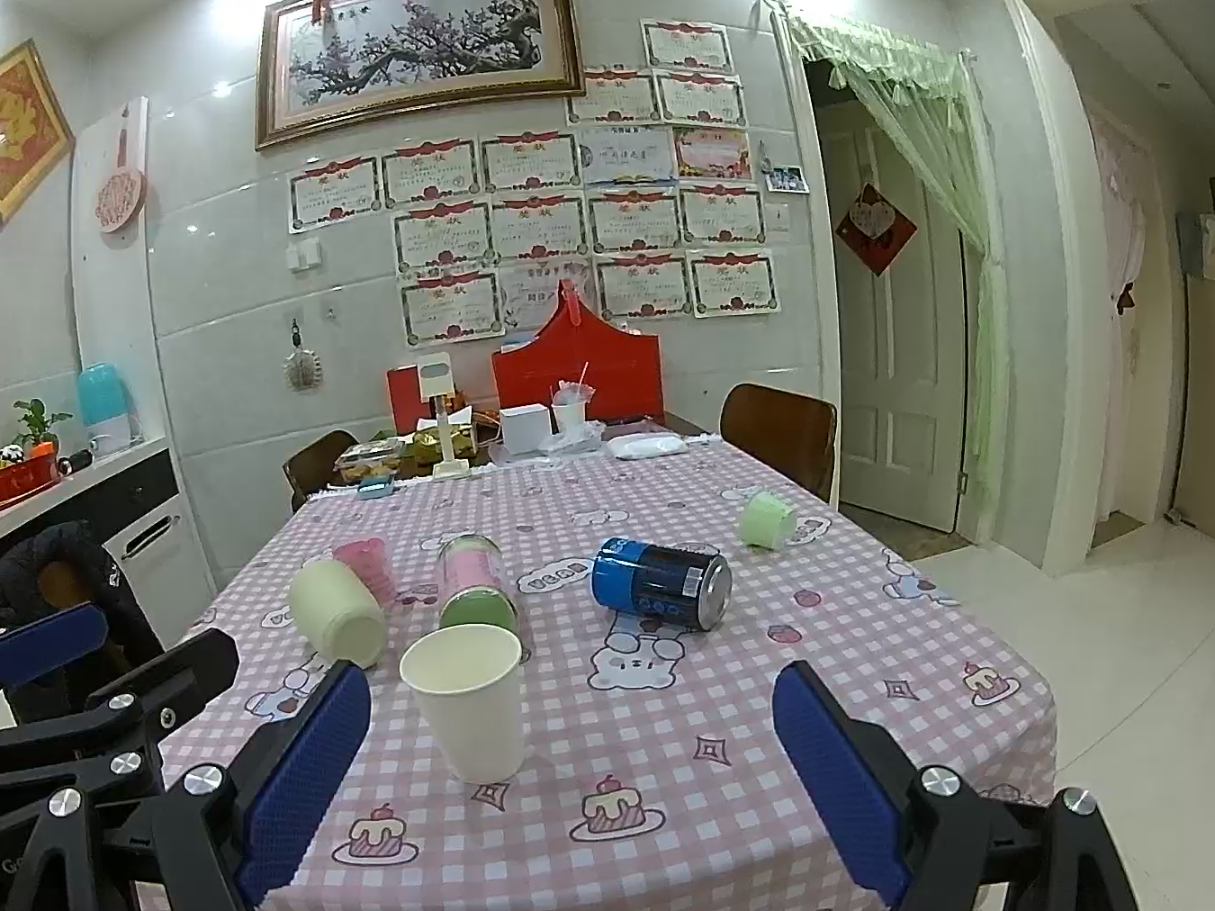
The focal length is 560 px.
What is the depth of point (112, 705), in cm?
8.5
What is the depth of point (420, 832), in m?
0.285
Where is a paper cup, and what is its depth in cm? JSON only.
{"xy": [334, 610], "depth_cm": 43.2}
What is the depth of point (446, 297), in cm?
141.7
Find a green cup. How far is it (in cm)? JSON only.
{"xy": [769, 520], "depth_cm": 56.6}
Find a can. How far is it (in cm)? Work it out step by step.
Location: (679, 585)
Endpoints: (592, 573), (729, 595)
Span in the image = sqrt((729 - 592)**2 + (595 - 573)**2) = 139 px
True span ~ 12.1 cm
Distance from the camera = focal length * true span / span in the image = 560 * 12.1 / 139 = 48.7 cm
